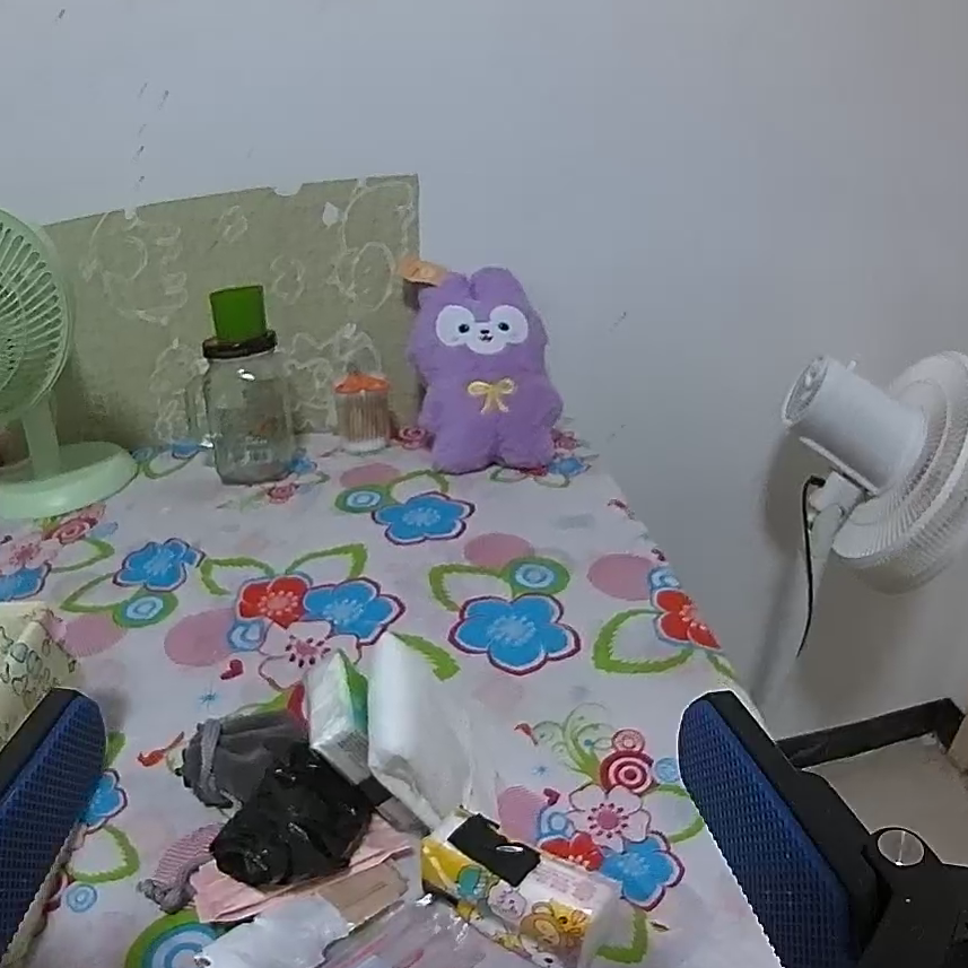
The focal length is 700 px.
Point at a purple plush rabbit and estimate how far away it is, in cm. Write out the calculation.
Location: (493, 404)
Edges: (423, 381), (543, 362)
Span in the image = √((543 - 423)² + (381 - 362)²) = 121 px
Physical span ≈ 12.1 cm
Depth = focal length × physical span / span in the image = 700 × 12.1 / 121 = 70.0 cm
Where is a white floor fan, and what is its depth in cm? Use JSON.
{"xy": [918, 455], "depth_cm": 58.6}
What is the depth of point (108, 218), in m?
0.702
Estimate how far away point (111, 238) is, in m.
0.711
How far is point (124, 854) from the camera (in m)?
0.283
